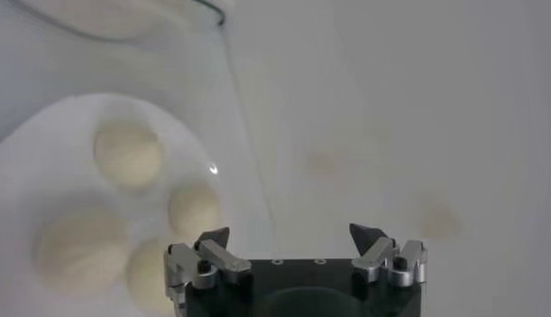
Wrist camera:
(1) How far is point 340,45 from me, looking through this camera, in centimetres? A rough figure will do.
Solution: Around 57 cm.
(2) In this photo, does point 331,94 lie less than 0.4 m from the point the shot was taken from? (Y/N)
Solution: N
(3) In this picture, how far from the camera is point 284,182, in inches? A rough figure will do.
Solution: I'd estimate 25 in.
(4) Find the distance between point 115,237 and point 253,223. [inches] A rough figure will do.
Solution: Roughly 12 in.
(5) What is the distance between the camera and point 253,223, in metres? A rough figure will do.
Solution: 0.58 m.
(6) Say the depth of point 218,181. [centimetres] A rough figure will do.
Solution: 49 cm, roughly.
